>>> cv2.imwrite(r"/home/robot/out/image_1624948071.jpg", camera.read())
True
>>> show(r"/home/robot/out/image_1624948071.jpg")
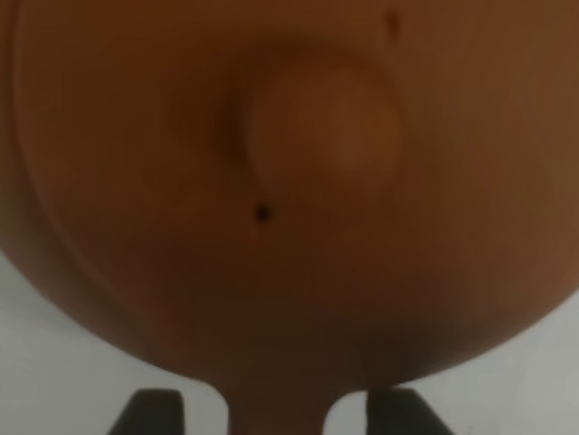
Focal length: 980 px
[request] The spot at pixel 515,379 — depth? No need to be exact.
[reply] 19 cm
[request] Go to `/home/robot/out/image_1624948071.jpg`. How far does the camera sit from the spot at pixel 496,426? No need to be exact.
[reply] 20 cm
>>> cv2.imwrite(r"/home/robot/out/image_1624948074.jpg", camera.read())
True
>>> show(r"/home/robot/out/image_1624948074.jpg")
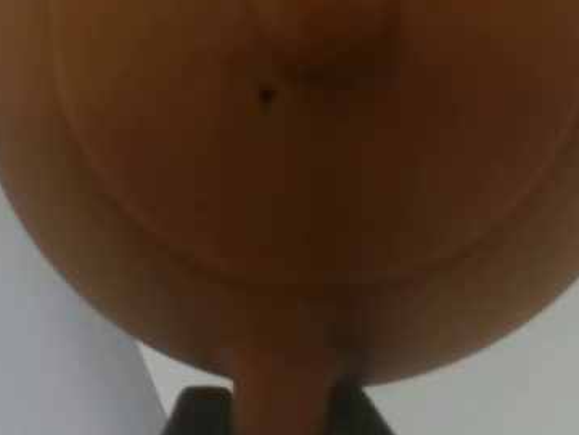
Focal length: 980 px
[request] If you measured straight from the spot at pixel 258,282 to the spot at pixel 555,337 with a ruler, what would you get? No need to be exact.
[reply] 15 cm
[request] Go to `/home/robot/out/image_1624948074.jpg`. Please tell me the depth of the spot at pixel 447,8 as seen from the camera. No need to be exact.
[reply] 11 cm
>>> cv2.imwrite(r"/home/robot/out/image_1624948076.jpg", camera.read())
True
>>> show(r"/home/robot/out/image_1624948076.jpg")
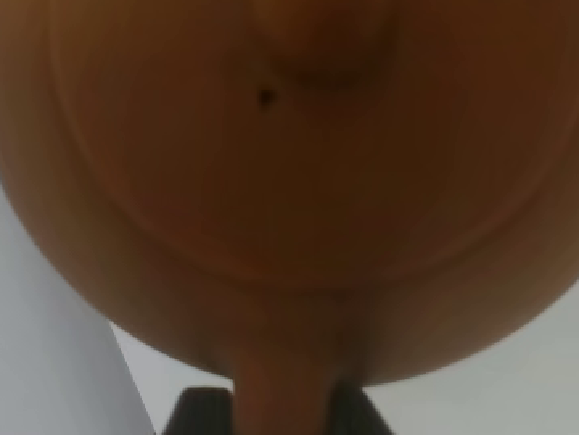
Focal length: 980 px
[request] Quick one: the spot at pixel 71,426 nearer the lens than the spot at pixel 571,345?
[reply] no
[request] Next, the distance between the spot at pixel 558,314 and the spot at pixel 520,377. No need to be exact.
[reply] 2 cm
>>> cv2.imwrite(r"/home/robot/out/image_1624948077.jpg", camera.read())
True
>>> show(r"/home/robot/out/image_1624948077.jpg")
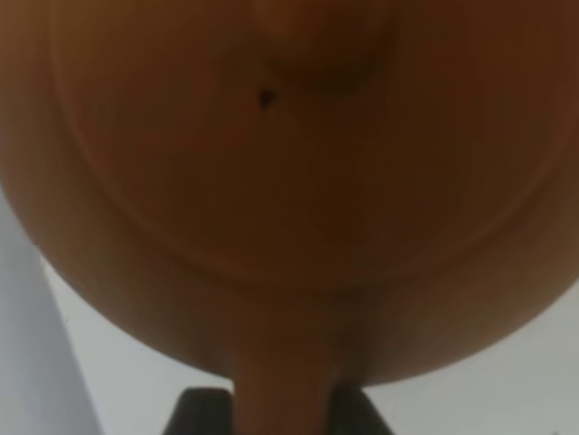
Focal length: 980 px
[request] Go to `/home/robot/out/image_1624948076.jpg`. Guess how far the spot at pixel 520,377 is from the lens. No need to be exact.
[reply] 27 cm
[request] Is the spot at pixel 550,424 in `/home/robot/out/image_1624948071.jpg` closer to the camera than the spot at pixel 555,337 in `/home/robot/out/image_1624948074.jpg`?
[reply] yes
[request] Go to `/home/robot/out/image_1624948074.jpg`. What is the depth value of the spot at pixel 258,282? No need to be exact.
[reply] 11 cm
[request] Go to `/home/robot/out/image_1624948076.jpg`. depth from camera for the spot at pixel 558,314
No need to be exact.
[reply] 25 cm
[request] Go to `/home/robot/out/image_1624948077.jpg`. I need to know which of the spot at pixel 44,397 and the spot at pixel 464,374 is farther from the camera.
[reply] the spot at pixel 44,397
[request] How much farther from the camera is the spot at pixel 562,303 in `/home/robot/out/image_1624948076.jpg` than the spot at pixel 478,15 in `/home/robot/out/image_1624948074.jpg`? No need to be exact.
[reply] 14 cm
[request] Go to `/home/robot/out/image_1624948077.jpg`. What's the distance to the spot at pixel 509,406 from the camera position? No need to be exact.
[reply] 27 cm
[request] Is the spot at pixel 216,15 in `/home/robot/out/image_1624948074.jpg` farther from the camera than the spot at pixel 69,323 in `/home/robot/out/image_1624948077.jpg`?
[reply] no
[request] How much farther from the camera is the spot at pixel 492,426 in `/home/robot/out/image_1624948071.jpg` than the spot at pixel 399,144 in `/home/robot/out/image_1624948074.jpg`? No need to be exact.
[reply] 9 cm
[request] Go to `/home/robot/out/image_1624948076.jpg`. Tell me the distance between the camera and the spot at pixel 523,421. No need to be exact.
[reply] 27 cm
